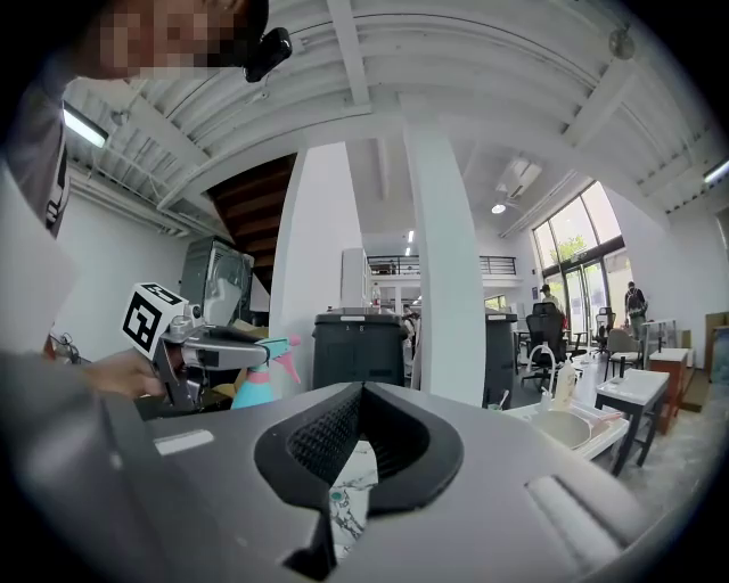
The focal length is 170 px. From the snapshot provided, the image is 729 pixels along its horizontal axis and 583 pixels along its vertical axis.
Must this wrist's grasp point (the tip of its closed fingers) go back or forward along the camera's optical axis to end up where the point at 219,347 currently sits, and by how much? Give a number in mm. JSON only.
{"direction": "forward", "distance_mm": 50}

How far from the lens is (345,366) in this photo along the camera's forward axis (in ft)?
3.082

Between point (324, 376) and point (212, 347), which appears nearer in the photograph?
point (212, 347)

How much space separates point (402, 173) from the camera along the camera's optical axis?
4728 mm

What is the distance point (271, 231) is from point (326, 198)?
91.3 centimetres

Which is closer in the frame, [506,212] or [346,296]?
[346,296]

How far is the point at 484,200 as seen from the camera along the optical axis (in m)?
4.964

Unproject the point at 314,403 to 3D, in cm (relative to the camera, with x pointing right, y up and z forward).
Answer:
(-2.4, -5.3, 7.4)

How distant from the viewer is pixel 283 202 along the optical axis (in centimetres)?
166.1

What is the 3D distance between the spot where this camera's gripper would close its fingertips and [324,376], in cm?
97.3

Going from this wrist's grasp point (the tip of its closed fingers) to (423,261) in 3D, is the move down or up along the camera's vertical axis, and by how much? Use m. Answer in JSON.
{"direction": "up", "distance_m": 0.207}

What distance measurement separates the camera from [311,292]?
4.351 feet

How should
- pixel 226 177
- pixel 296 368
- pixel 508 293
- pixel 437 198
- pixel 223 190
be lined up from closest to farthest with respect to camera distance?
pixel 437 198 → pixel 296 368 → pixel 226 177 → pixel 223 190 → pixel 508 293

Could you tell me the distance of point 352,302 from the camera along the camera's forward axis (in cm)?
209.0

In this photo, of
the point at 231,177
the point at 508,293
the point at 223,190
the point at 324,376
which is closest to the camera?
the point at 324,376

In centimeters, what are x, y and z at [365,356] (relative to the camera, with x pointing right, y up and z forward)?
(0.5, -35.1, 93.7)

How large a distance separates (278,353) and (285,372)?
90.4 centimetres

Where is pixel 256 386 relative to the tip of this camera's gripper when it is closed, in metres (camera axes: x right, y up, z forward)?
(-0.135, -0.068, 0.083)

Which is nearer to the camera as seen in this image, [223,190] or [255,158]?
[255,158]

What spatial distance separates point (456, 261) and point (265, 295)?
124.64 inches

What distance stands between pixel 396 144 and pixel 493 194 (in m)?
3.705

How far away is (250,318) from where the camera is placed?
1672mm

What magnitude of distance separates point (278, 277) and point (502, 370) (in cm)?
148.1

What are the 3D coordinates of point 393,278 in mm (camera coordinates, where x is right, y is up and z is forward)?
(1056, 595, 6106)

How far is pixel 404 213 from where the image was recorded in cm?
583.7

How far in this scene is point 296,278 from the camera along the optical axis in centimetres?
110.2

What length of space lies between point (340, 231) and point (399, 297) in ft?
14.518
